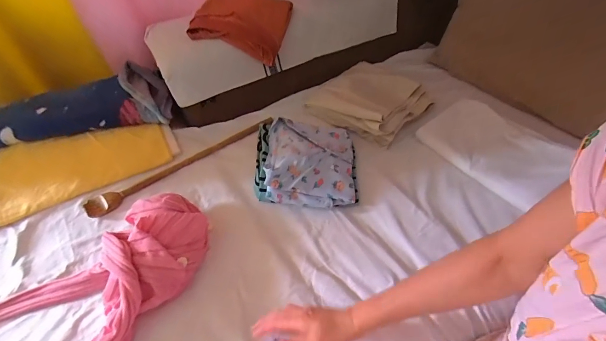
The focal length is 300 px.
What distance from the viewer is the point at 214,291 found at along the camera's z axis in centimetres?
53.0

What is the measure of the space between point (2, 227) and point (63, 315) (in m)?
0.243

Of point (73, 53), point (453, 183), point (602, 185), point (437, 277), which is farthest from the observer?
point (73, 53)

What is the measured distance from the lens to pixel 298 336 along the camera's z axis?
436 mm

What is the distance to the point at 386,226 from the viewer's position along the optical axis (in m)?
0.633

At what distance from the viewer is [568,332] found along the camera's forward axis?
0.939 ft

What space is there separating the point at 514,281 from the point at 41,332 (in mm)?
688

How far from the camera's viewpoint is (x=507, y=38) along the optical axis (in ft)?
2.929

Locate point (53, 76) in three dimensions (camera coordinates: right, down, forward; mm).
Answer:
(-672, -256, 840)

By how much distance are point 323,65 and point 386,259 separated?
0.576 meters

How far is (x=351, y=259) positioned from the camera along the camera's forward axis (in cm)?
58.5

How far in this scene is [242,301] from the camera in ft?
1.725

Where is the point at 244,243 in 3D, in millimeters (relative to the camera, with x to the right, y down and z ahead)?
(-112, 141, 596)

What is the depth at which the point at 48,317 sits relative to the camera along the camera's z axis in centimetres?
50.0

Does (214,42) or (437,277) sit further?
(214,42)

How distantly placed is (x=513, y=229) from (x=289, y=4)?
0.759m

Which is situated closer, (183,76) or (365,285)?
(365,285)

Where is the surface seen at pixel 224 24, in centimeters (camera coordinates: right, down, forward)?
(-18.4, -34.6, 72.0)

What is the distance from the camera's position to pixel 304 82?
88.1 cm

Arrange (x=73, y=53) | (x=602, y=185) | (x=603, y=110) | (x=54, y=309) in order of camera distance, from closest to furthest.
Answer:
(x=602, y=185)
(x=54, y=309)
(x=73, y=53)
(x=603, y=110)

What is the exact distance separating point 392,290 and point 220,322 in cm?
28.1

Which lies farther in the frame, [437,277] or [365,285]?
[365,285]

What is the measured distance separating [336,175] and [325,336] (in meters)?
0.328
